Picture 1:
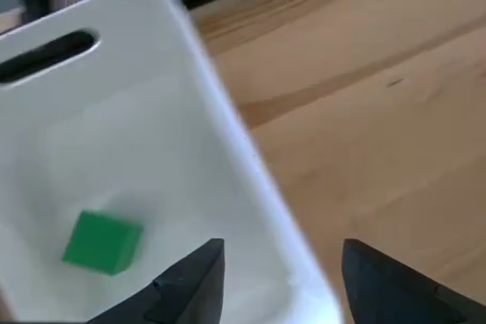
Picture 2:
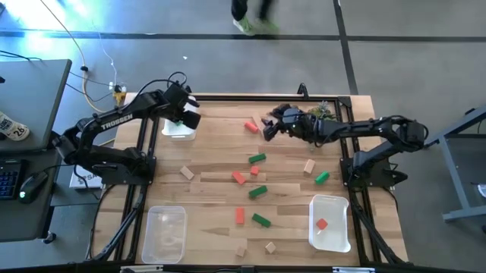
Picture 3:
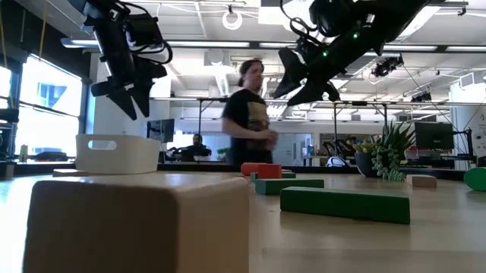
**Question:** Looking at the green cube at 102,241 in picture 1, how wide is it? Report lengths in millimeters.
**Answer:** approx. 38 millimetres

